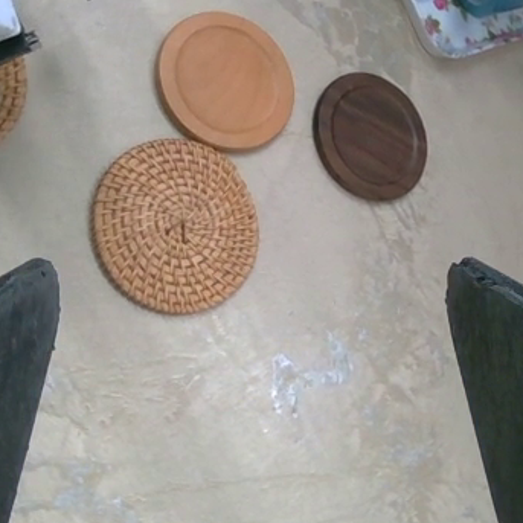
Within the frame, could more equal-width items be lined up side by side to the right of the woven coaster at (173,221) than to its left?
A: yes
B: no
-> A
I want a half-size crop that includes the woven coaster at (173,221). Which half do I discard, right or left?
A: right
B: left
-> A
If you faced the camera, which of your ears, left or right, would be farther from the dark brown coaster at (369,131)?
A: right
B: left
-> A
